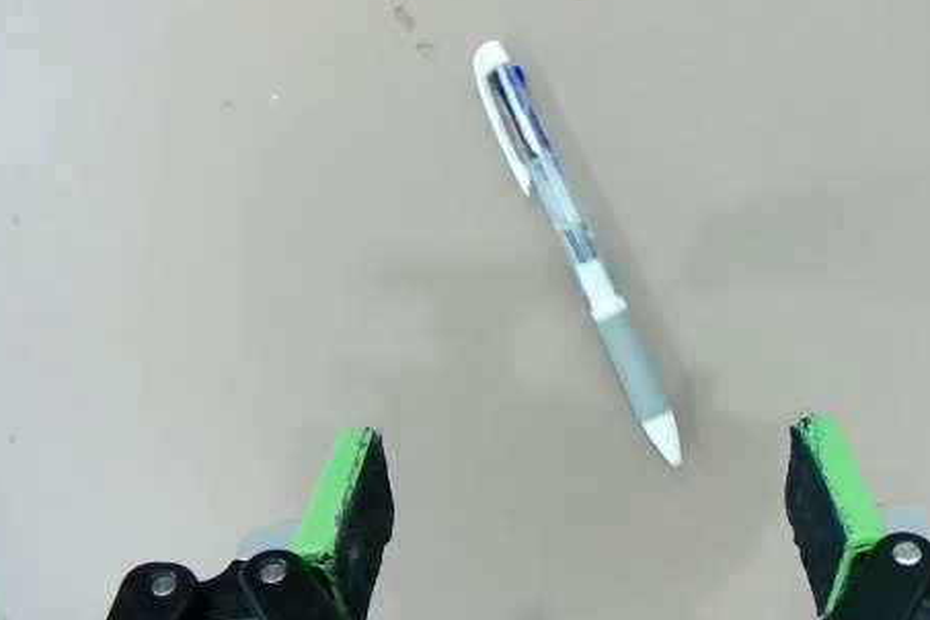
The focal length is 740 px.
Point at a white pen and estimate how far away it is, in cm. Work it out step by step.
Location: (573, 233)
Opposite edges: (483, 43), (668, 462)
Span in the image = √((668 - 483)² + (462 - 43)²) = 458 px
True span ≈ 14.5 cm
Depth = focal length × true span / span in the image = 740 × 14.5 / 458 = 23.4 cm
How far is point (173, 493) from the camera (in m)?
0.241
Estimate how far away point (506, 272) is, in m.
0.231
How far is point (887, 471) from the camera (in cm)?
21.8
